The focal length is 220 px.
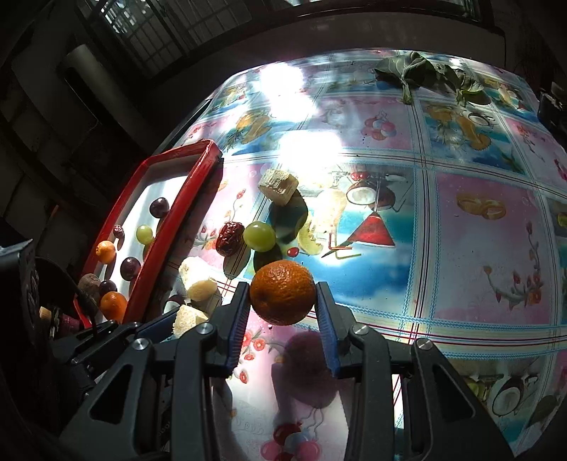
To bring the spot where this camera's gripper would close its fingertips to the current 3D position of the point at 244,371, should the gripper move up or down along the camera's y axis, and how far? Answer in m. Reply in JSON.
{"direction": "down", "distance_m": 0.060}

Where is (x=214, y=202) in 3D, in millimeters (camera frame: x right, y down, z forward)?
(-74, -34, 233)

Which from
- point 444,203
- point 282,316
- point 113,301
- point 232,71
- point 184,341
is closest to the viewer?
point 184,341

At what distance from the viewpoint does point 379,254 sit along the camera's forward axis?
0.14m

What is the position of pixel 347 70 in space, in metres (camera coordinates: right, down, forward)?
(0.123, -0.299, 0.303)

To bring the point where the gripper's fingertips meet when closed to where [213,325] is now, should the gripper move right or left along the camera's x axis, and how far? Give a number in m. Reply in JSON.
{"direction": "left", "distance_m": 0.028}

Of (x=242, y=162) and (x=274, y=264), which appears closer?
(x=274, y=264)

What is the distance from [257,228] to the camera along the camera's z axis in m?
0.16

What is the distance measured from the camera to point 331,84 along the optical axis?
11.61 inches

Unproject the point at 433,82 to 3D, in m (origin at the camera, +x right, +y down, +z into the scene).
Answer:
(0.247, -0.245, 0.221)

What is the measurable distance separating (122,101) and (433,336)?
212.0 centimetres

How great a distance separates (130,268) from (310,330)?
0.21 meters

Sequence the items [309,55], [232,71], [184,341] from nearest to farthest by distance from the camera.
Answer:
[184,341]
[309,55]
[232,71]

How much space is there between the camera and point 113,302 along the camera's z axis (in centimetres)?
17.5

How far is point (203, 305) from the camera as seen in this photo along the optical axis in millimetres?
169

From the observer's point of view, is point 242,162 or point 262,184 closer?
point 262,184

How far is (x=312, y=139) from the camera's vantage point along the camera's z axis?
0.748ft

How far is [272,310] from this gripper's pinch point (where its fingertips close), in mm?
27

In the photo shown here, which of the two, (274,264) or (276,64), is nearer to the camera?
(274,264)

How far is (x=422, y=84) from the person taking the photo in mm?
224

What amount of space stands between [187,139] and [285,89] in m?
0.21

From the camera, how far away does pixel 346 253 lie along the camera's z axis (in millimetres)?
149

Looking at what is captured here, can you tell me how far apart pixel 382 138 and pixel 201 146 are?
0.760 ft

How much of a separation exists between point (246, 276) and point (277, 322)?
0.225 feet

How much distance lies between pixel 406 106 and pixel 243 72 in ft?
1.74

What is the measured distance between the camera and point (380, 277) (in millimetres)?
132

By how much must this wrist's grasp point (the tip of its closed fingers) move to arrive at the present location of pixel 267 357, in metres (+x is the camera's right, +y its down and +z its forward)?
(-0.010, 0.047, 0.001)
